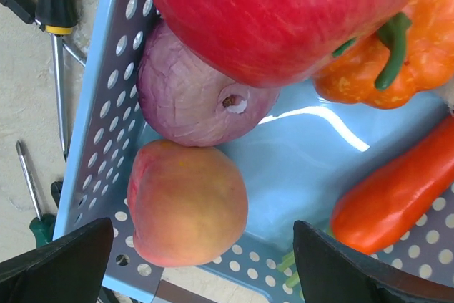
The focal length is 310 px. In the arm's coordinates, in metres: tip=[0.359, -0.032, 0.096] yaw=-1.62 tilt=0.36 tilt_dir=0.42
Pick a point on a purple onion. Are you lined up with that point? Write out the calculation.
Purple onion: pixel (201, 109)
Where the gripper would land: (205, 213)
Offset right in the image ≈ -0.004 m
Offset up in the image ≈ 0.050 m
Image right, in the arm's axes = (cos(yaw), sin(yaw)) = (cos(-1.62), sin(-1.62)) = (-0.049, -0.999)
Image up, in the arm's axes = (-sin(yaw), cos(yaw)) = (0.999, -0.049)
Move = offset right × image right + offset up × image up = -0.004 × (-0.049, -0.999) + 0.050 × (0.999, -0.049) = (0.050, 0.002) m
New position = tip + move = (0.359, -0.032) + (0.050, 0.002) = (0.409, -0.030) m
Distance to move = √(0.050² + 0.002²) = 0.050 m
Lined up (within 0.02 m)? 0.050 ≥ 0.02, so no
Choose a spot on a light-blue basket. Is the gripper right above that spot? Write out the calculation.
Light-blue basket: pixel (321, 141)
Where the gripper would land: (205, 213)
Offset right in the image ≈ 0.063 m
Offset up in the image ≈ 0.013 m
Image right, in the arm's axes = (cos(yaw), sin(yaw)) = (cos(-1.62), sin(-1.62)) = (-0.049, -0.999)
Image up, in the arm's axes = (-sin(yaw), cos(yaw)) = (0.999, -0.049)
Move = offset right × image right + offset up × image up = 0.063 × (-0.049, -0.999) + 0.013 × (0.999, -0.049) = (0.010, -0.064) m
New position = tip + move = (0.359, -0.032) + (0.010, -0.064) = (0.369, -0.096) m
Distance to move = √(0.010² + (-0.064)²) = 0.065 m
Lined up (within 0.02 m)? 0.065 ≥ 0.02, so no
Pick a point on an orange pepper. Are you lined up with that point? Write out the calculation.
Orange pepper: pixel (450, 29)
Where the gripper would land: (205, 213)
Offset right in the image ≈ 0.093 m
Offset up in the image ≈ 0.086 m
Image right, in the arm's axes = (cos(yaw), sin(yaw)) = (cos(-1.62), sin(-1.62)) = (-0.049, -0.999)
Image up, in the arm's axes = (-sin(yaw), cos(yaw)) = (0.999, -0.049)
Move = offset right × image right + offset up × image up = 0.093 × (-0.049, -0.999) + 0.086 × (0.999, -0.049) = (0.081, -0.097) m
New position = tip + move = (0.359, -0.032) + (0.081, -0.097) = (0.440, -0.129) m
Distance to move = √(0.081² + (-0.097)²) = 0.126 m
Lined up (within 0.02 m)? 0.126 ≥ 0.02, so no
